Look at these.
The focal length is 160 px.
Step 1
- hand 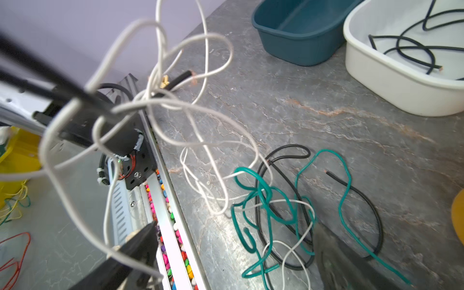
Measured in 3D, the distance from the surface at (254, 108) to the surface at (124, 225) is 306 millimeters.
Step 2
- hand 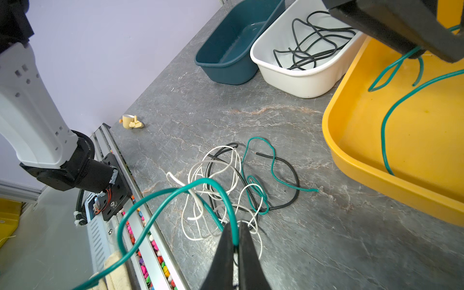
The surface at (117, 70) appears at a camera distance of 585 millimeters.
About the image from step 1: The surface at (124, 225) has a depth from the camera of 293 millimeters.
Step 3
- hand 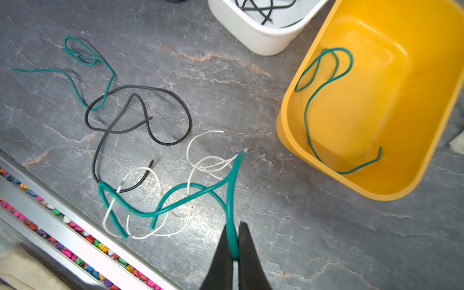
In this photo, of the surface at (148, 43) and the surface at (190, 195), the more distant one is the surface at (148, 43).
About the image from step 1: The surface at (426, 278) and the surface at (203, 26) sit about 644 millimeters from each other.
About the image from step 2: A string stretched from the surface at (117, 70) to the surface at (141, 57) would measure 97 millimeters.
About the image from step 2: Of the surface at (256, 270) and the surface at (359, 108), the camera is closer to the surface at (256, 270).
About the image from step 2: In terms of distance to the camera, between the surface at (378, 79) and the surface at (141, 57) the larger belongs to the surface at (141, 57).
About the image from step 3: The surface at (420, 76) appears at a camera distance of 224 millimeters.
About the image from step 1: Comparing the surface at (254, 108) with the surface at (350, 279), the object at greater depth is the surface at (254, 108).
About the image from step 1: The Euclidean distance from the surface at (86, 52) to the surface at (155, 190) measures 470 millimeters.
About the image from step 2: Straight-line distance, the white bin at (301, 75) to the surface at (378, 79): 103 millimeters.
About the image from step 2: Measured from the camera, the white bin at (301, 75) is 225 millimeters away.
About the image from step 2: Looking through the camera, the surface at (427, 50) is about 107 millimeters away.
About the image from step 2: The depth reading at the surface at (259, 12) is 448 millimeters.
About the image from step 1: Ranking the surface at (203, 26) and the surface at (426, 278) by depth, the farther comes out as the surface at (203, 26).
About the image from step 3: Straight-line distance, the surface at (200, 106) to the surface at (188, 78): 43 millimeters.
